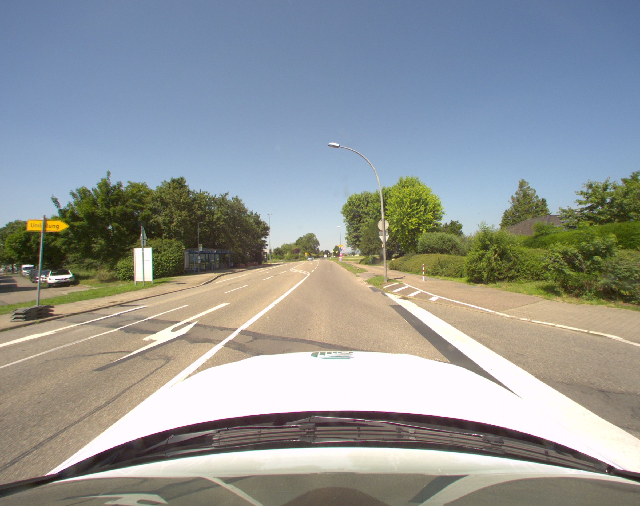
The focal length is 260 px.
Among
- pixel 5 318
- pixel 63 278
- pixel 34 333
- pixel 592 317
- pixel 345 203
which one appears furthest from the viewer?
pixel 345 203

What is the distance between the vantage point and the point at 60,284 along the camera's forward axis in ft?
83.9

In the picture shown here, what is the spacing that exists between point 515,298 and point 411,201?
30.2m

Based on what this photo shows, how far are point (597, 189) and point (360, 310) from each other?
21033 millimetres

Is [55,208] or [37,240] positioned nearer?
[55,208]

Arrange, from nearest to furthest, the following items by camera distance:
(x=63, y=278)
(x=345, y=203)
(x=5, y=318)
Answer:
1. (x=5, y=318)
2. (x=63, y=278)
3. (x=345, y=203)

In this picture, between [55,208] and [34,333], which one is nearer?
[34,333]

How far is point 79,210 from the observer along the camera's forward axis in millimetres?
21494

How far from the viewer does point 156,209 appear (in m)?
26.6

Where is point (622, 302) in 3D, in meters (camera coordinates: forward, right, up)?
(6.63, 8.11, -1.30)

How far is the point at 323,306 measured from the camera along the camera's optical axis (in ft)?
25.4

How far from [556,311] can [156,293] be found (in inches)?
599

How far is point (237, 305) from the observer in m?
8.50

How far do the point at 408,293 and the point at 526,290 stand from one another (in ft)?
13.9

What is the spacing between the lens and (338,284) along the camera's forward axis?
13932mm

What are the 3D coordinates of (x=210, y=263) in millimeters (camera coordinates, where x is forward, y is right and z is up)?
(35924, -14906, -1493)

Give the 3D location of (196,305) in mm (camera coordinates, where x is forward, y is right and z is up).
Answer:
(8797, -4109, -1743)

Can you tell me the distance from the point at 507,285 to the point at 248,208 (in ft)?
130

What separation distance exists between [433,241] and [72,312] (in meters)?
24.1

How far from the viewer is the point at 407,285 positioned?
12.4 metres

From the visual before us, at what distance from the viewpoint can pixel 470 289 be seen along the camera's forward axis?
33.8 feet

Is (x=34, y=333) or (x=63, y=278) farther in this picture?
(x=63, y=278)

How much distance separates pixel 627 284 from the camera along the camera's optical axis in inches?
255
